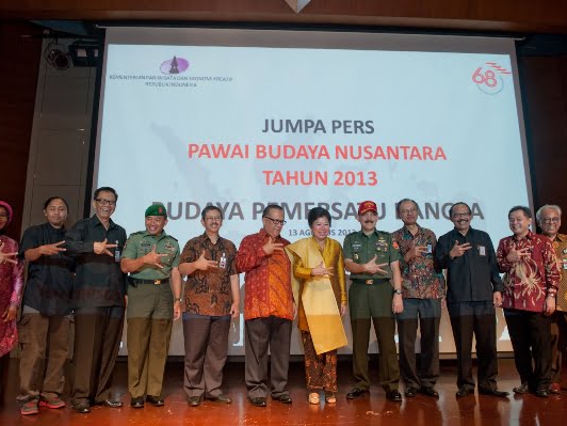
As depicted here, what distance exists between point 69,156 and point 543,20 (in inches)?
191

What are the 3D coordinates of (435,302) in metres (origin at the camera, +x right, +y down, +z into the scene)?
(1.07, 0.63, 3.32)

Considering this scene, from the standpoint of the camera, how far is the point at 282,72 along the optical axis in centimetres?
431

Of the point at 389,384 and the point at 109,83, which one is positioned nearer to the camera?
the point at 389,384

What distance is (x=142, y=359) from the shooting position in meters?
2.99

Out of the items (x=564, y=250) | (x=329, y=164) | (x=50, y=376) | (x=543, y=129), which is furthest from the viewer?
(x=543, y=129)

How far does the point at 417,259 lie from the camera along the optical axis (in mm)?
3369

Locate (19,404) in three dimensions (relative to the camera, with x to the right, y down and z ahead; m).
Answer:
(-1.63, 1.18, 2.87)

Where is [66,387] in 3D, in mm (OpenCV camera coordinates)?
(-1627, 1303, 3494)

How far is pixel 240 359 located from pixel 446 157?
250cm

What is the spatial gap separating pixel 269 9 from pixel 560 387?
12.8ft

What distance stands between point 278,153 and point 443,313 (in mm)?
2003

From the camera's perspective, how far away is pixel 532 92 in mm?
5114

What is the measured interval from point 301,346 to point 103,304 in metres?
1.70

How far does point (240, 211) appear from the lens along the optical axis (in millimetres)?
3977

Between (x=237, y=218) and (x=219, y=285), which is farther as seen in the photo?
(x=237, y=218)

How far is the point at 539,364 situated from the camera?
3.26 m

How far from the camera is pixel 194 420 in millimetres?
2654

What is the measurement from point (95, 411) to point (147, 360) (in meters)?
0.41

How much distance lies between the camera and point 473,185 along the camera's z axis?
4.14m

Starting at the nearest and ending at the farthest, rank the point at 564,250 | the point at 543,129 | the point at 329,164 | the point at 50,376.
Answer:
the point at 50,376 < the point at 564,250 < the point at 329,164 < the point at 543,129

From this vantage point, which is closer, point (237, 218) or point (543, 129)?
point (237, 218)

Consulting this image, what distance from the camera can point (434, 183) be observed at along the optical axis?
4.12 meters
